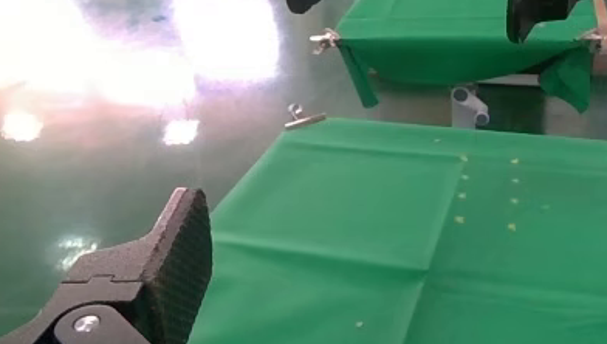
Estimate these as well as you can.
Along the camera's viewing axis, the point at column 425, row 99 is 1.8 metres out.
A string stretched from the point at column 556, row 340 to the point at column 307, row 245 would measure 0.3 metres.
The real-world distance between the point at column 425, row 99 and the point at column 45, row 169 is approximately 1.3 metres.
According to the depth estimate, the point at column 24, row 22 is 3.4 metres from the camera.
